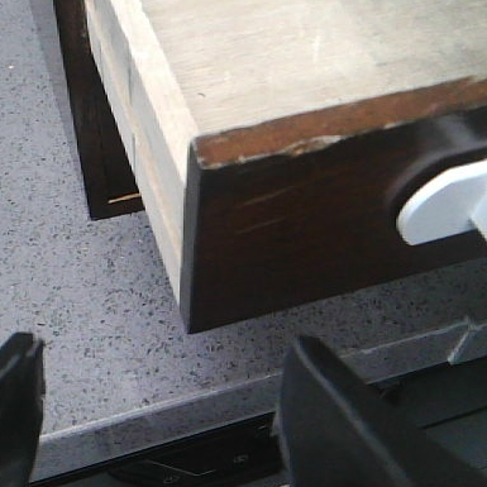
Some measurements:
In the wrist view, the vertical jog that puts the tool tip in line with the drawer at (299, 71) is 30 millimetres up.
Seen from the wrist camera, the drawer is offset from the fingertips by 60 millimetres right.
